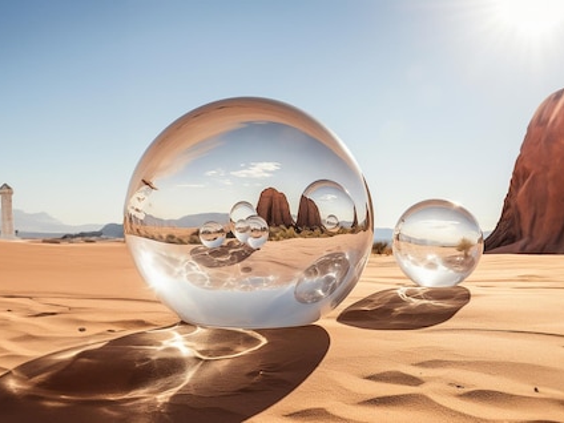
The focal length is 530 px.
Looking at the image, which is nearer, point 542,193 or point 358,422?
point 358,422

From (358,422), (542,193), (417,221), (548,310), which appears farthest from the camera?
(542,193)

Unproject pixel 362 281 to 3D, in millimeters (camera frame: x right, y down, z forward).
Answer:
(996, 863, 6519)

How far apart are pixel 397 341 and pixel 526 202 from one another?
2319 centimetres

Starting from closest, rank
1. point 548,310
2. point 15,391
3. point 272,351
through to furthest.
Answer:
point 15,391
point 272,351
point 548,310

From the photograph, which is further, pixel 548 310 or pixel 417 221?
pixel 417 221

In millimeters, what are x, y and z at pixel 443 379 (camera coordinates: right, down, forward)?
(723, 753, 2337)

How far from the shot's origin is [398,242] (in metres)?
5.30

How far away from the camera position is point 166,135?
3.19 metres

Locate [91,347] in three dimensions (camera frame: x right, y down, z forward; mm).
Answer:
(-1067, 765, 3059)

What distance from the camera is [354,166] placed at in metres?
3.20

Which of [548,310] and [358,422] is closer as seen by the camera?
[358,422]

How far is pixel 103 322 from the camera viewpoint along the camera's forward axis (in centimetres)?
394

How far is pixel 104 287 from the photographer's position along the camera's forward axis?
21.0 ft

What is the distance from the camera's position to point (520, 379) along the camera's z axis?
2323 mm

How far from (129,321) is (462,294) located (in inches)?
114

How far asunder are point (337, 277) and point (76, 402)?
148 cm

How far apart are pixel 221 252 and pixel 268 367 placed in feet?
2.22

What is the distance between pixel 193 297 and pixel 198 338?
1.17 feet

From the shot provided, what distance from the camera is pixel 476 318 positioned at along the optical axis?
3.64m

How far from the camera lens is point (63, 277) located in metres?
7.93

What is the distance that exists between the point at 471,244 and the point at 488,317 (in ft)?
4.94

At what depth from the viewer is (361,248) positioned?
3155 mm
